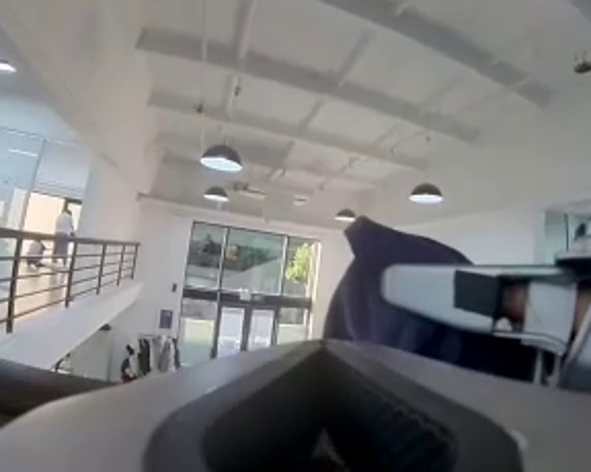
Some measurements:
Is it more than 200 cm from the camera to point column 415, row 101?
Yep
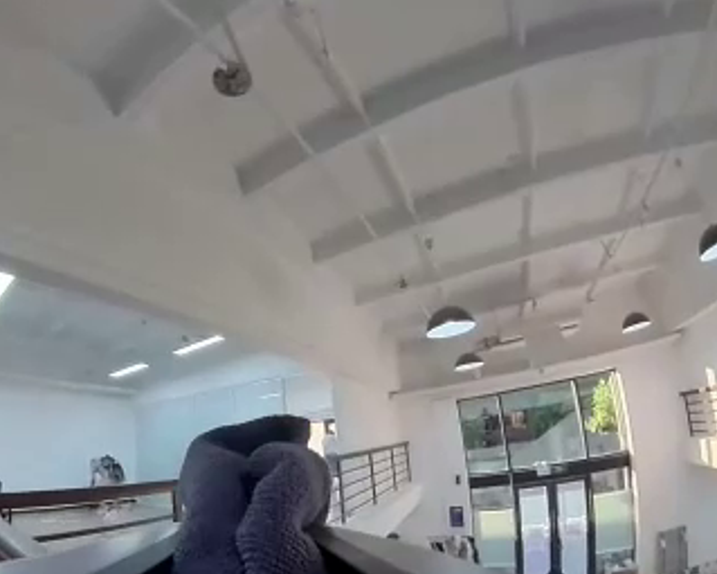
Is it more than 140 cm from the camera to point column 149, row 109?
Yep
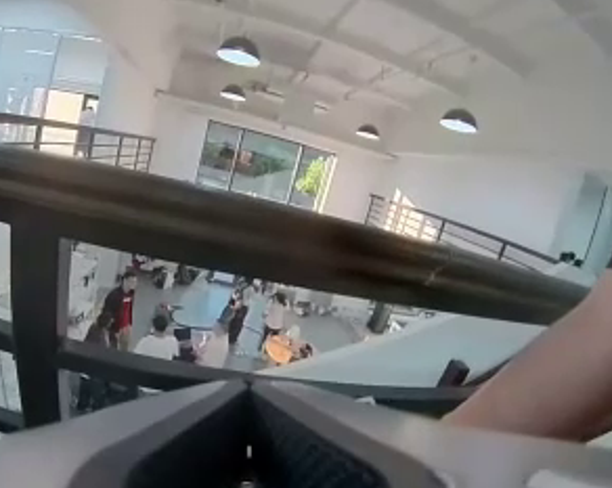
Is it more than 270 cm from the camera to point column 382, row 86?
Yep
